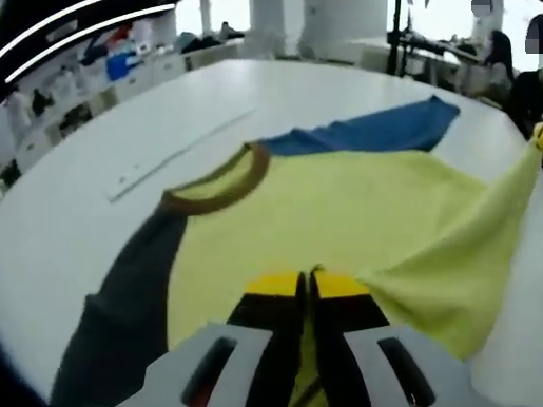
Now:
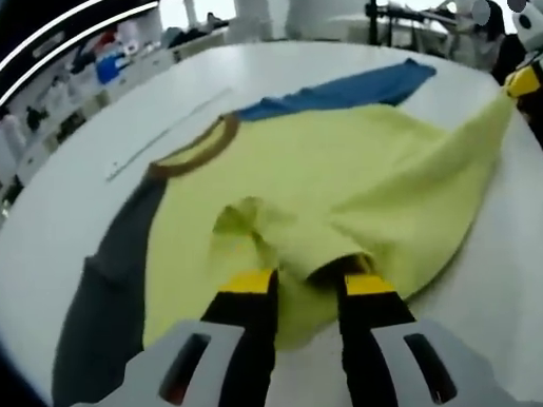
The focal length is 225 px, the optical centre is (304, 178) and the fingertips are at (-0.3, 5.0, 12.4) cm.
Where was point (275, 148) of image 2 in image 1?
[314, 194]
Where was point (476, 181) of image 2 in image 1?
[510, 241]
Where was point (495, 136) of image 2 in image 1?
[527, 192]
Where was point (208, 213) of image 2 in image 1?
[237, 267]
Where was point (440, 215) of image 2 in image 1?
[481, 282]
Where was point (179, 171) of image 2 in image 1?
[201, 208]
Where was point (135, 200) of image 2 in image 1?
[146, 237]
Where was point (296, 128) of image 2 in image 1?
[333, 170]
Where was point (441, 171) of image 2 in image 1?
[482, 234]
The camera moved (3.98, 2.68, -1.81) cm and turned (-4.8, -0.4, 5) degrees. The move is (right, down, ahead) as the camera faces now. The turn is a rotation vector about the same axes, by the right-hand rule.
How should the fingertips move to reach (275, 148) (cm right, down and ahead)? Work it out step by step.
Same point in image 1: (314, 194)
Lens distortion: small
Corrected for the turn = (314, 194) rotated by (4.8, 0.4, -5) degrees = (316, 174)
Parallax in x = 316 - 275 = 41 px
Pixels from centre = 316 - 304 = 12 px
Depth = (focal length · move right - pixels from centre · move ahead) / parallax = (225 · 3.98 - 12 · (-1.81)) / 41 = (895.5 - (-21.72)) / 41 = 917.22 / 41 = 22.4 cm
Right of the camera = (x - centre x) · depth / focal length = (275 - 304) · 22.4 / 225 = -2.9 cm
Down from the camera = (y - centre y) · depth / focal length = (148 - 178) · 22.4 / 225 = -3.0 cm
From the fingertips = (right, down, depth) - fingertips = (-2.9, -3.0, 22.4) - (-0.3, 5.0, 12.4) = (-2.6, -8.0, 10.0) cm
If I closed now, would that point be between the fingertips? no
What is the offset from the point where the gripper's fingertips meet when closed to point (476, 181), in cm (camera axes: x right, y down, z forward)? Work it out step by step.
Same point in image 1: (510, 241)
Lens distortion: too large to triangulate
Depth ≈ 16.0 cm
Right of the camera ≈ 15.5 cm
Down from the camera ≈ 0.3 cm
From the fingertips = (right, down, depth) - fingertips = (15.5, 0.3, 16.0) - (-0.3, 5.0, 12.4) = (15.8, -4.7, 3.6) cm
If I closed now, would that point be between the fingertips? no
